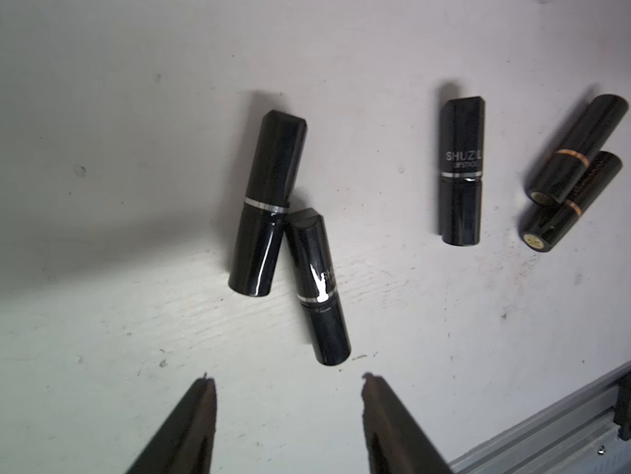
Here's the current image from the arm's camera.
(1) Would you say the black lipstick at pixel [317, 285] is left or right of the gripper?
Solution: right
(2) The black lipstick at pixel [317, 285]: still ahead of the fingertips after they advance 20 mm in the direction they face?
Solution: yes
